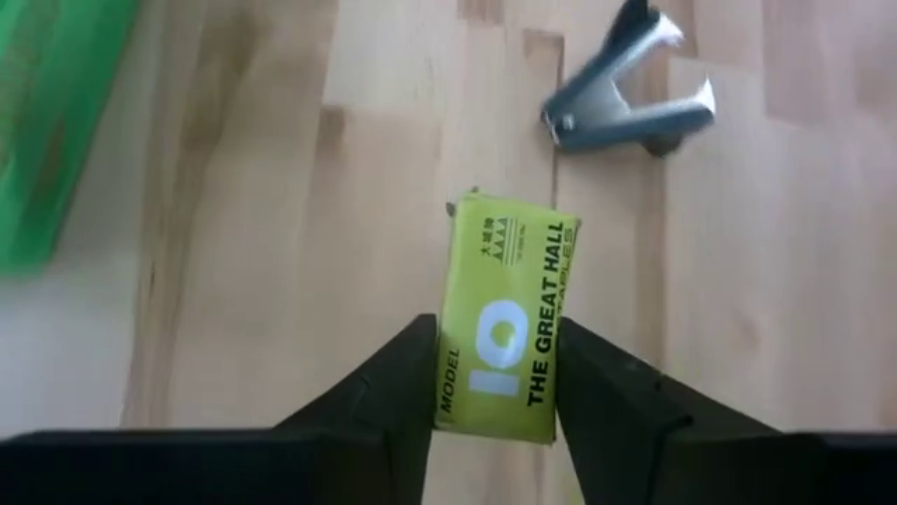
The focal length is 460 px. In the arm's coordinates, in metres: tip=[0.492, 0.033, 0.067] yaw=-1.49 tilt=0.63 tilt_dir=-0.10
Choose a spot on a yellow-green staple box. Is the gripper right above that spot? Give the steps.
Yellow-green staple box: pixel (505, 316)
Where the gripper would land: (494, 337)
Error right in the picture: about -0.002 m
Error up in the picture: about 0.002 m
Picture right, in the arm's axes = (cos(yaw), sin(yaw)) = (cos(-1.49), sin(-1.49)) = (0.081, -0.997)
Picture up, in the arm's axes = (-sin(yaw), cos(yaw)) = (0.997, 0.081)
Move = error right * picture right + error up * picture up = -0.002 * (0.081, -0.997) + 0.002 * (0.997, 0.081) = (0.002, 0.002) m
Target = tip + move = (0.492, 0.033) + (0.002, 0.002) = (0.494, 0.035) m
Distance to move = sqrt(0.002^2 + 0.002^2) = 0.003 m
Lined up (within 0.02 m)? 0.003 < 0.02, so yes
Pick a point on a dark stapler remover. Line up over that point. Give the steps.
Dark stapler remover: pixel (596, 110)
Where the gripper would land: (494, 337)
Error right in the picture: about 0.048 m
Error up in the picture: about 0.088 m
Picture right, in the arm's axes = (cos(yaw), sin(yaw)) = (cos(-1.49), sin(-1.49)) = (0.081, -0.997)
Picture up, in the arm's axes = (-sin(yaw), cos(yaw)) = (0.997, 0.081)
Move = error right * picture right + error up * picture up = 0.048 * (0.081, -0.997) + 0.088 * (0.997, 0.081) = (0.092, -0.041) m
Target = tip + move = (0.492, 0.033) + (0.092, -0.041) = (0.584, -0.008) m
Distance to move = sqrt(0.092^2 + (-0.041)^2) = 0.101 m
Lined up before the move (within 0.02 m)? 0.101 >= 0.02, so no
